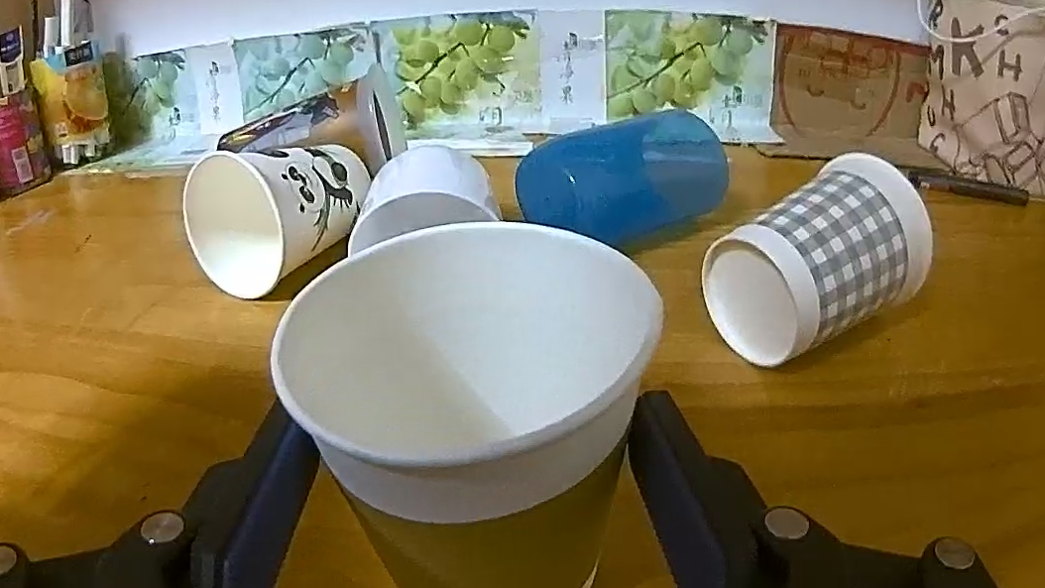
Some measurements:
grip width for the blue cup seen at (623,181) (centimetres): 6.1
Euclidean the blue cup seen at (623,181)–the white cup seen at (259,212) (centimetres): 17.3
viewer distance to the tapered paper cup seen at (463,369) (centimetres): 13.4
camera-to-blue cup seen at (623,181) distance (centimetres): 28.9
